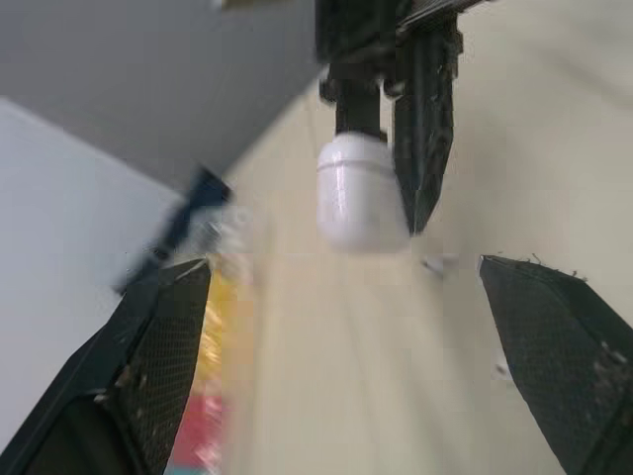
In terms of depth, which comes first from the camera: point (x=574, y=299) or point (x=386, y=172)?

point (x=574, y=299)

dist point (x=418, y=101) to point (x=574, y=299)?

approx. 8.9 cm

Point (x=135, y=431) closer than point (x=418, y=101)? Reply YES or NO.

YES

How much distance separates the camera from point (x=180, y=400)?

approx. 7.6 cm

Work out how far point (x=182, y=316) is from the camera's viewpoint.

approx. 7.9 cm

